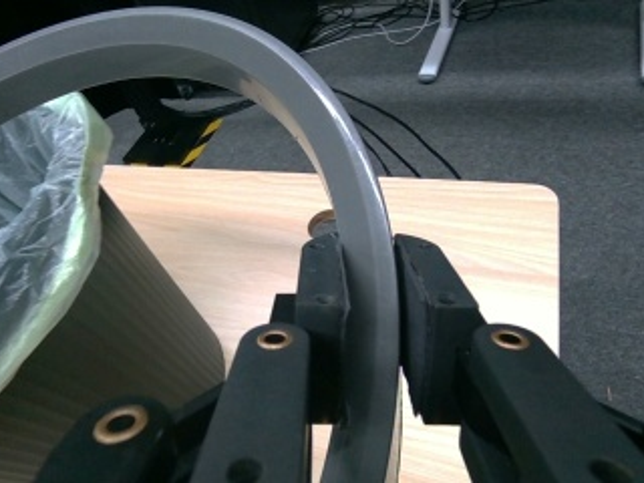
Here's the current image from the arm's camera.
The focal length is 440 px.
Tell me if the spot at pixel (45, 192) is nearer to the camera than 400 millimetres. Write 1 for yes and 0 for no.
1
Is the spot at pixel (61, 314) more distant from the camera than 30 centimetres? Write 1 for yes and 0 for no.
0
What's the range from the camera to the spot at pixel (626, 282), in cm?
103.5 centimetres
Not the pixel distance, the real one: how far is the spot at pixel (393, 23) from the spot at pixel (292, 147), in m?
0.890 metres
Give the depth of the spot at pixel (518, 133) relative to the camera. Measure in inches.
55.8 inches
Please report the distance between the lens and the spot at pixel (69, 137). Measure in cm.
24.4 centimetres
